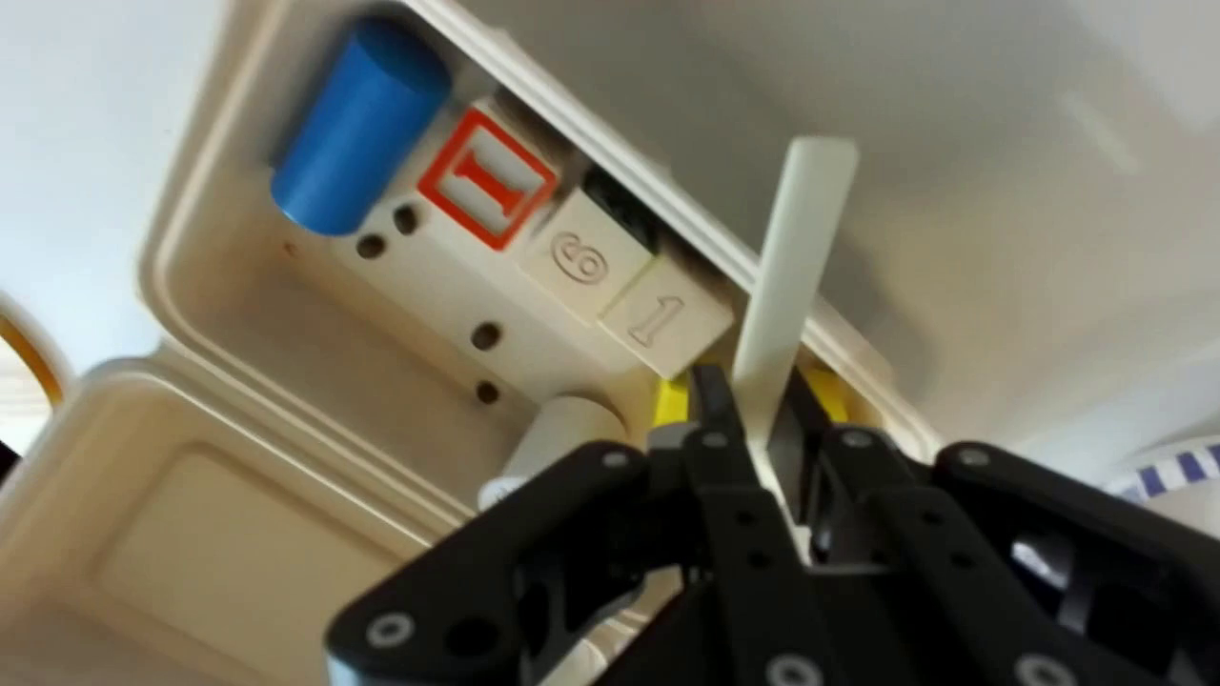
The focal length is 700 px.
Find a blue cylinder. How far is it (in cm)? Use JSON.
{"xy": [387, 87], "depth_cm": 18.8}
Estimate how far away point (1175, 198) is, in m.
0.200
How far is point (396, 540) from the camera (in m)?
0.294
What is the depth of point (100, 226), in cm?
26.7
